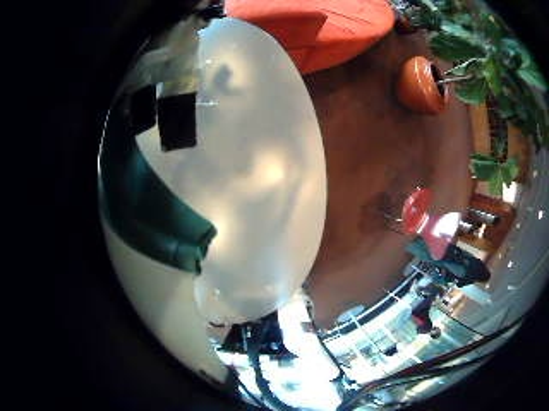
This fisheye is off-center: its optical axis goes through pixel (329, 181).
* **straight-line distance the surface at 376,124 to the surface at 428,269:** 307 cm
* **larger camera distance the surface at 402,264 or the surface at 376,124:** the surface at 402,264
* **distance the surface at 402,264 to the surface at 347,297:** 122 cm
* **front-most of the surface at 335,100, the surface at 328,228:** the surface at 335,100
* **the surface at 347,297 distance to camera:** 156 cm
* **distance from the surface at 400,84 to the surface at 328,228:** 164 cm
* **depth reading for the surface at 428,269:** 195 cm
* **measured depth of the surface at 400,84:** 102 cm
